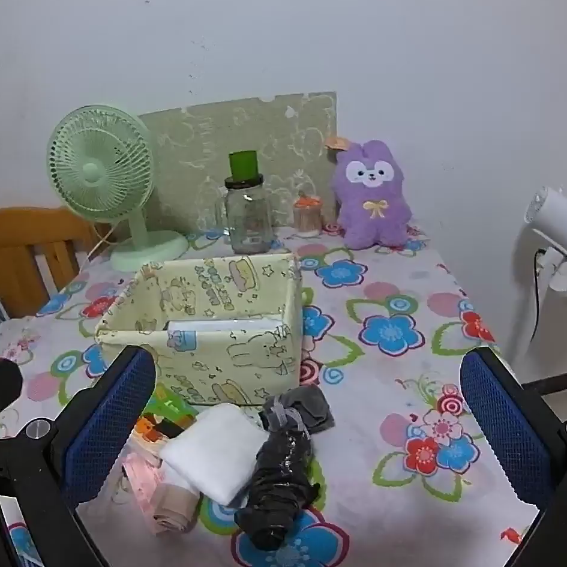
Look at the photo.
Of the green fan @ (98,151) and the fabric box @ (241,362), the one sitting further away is the green fan.
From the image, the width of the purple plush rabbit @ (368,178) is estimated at 11.9 cm.
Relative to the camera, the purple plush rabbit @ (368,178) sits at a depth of 67.5 cm.
